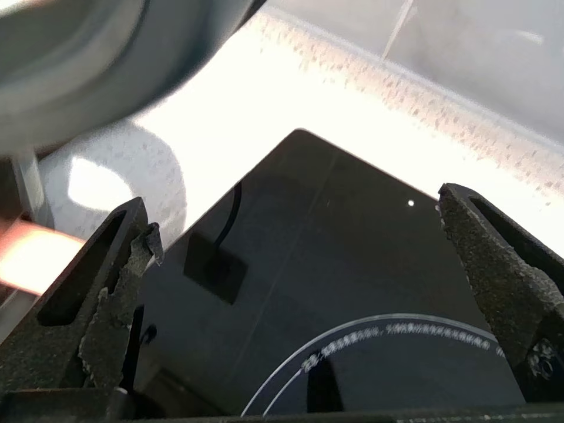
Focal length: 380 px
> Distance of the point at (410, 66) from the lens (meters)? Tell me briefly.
The estimated depth of the point at (410, 66) from the camera is 0.301 m.
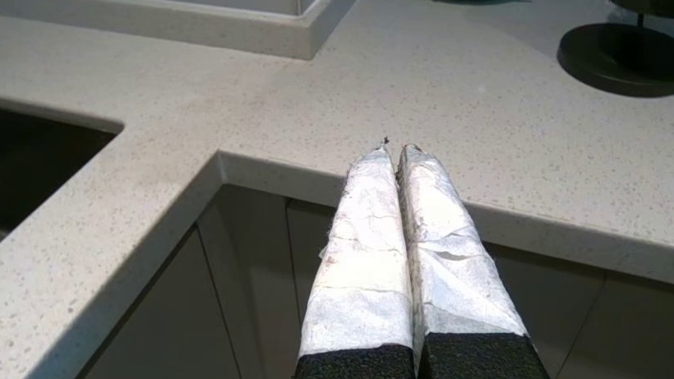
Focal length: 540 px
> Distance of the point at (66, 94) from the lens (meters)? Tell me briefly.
The estimated depth of the point at (66, 94) from the camera is 0.556 m.
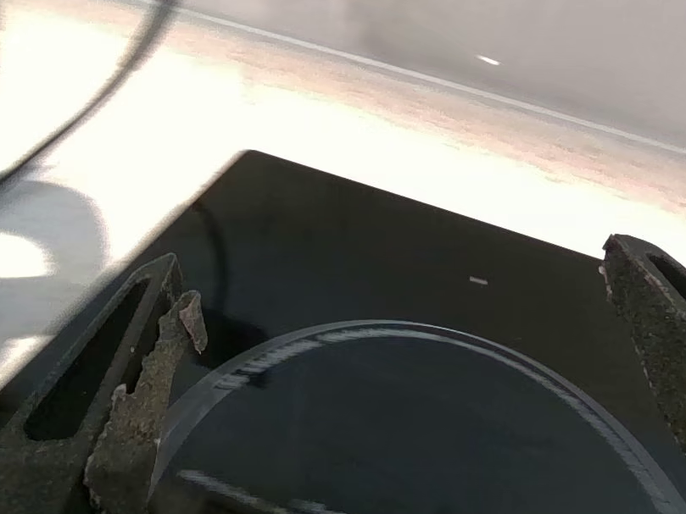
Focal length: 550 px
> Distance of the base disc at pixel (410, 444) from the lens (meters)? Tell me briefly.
The estimated depth of the base disc at pixel (410, 444) from the camera is 0.197 m.
